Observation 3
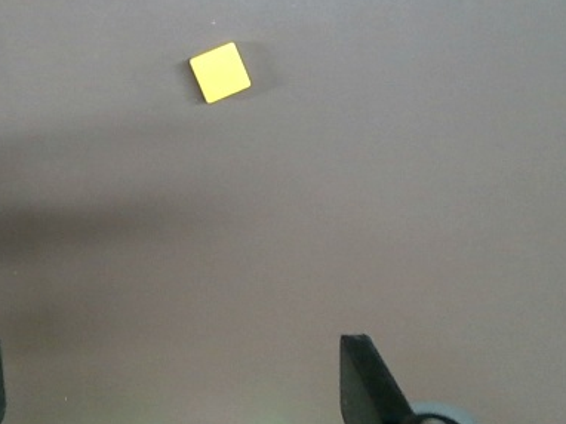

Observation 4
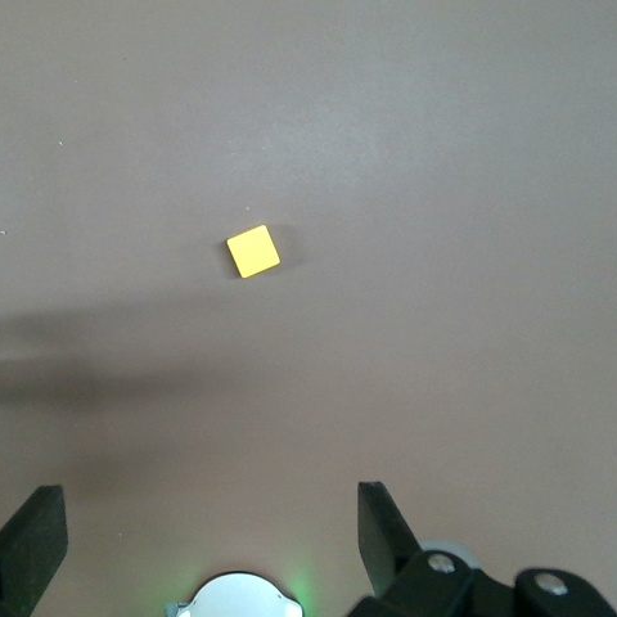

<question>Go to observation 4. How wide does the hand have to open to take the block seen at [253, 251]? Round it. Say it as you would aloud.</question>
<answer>Five centimetres.</answer>
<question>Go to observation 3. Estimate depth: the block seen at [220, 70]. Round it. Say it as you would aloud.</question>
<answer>Sixty-one centimetres.</answer>
